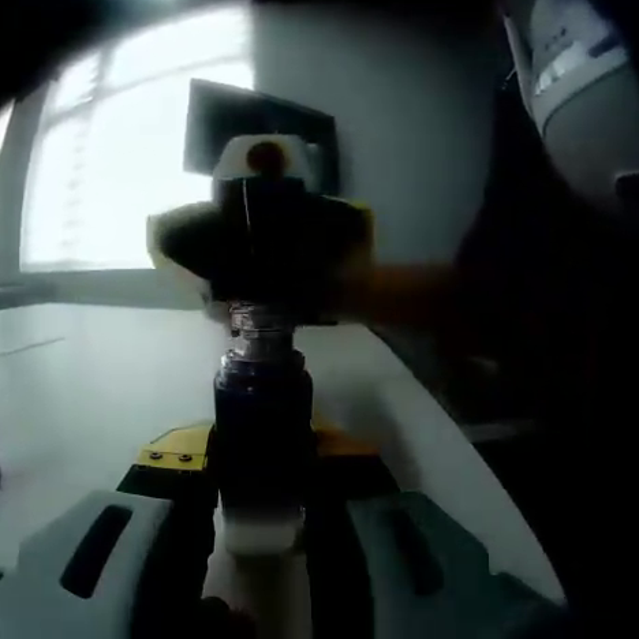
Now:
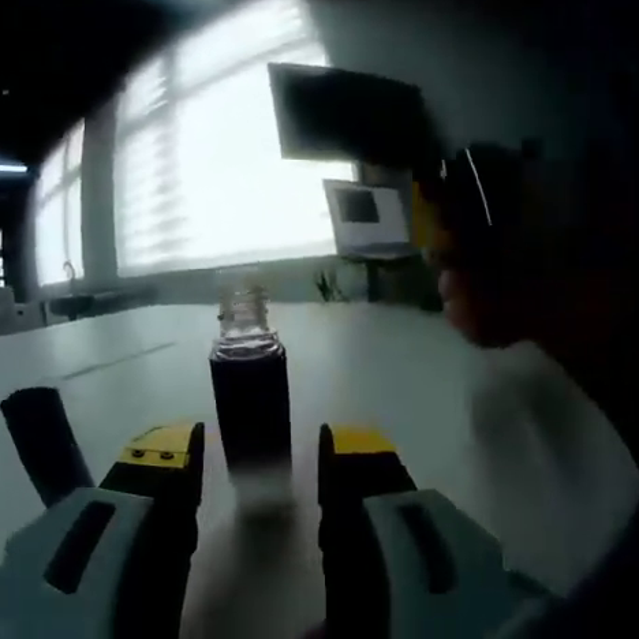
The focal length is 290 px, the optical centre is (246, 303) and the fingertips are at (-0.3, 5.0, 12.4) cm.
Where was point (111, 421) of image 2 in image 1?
[13, 405]
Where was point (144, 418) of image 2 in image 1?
[44, 405]
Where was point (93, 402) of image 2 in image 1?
out of view
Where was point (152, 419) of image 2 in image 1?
[53, 407]
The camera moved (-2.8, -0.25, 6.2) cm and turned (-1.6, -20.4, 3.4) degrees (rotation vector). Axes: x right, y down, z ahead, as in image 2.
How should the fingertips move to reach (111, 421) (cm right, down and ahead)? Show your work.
In image 1: (13, 405)
Lens distortion: too large to triangulate
Depth ≈ 22.9 cm
Right of the camera ≈ -12.4 cm
Down from the camera ≈ 10.8 cm
From the fingertips = (right, down, depth) - fingertips = (-12.4, 10.8, 22.9) - (-0.3, 5.0, 12.4) = (-12.1, 5.8, 10.5) cm
Between the fingers? no
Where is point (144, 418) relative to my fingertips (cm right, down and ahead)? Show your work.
In image 1: (44, 405)
Lens distortion: too large to triangulate
Depth ≈ 23.6 cm
Right of the camera ≈ -9.3 cm
Down from the camera ≈ 10.5 cm
From the fingertips = (right, down, depth) - fingertips = (-9.3, 10.5, 23.6) - (-0.3, 5.0, 12.4) = (-9.0, 5.5, 11.2) cm
Between the fingers? no
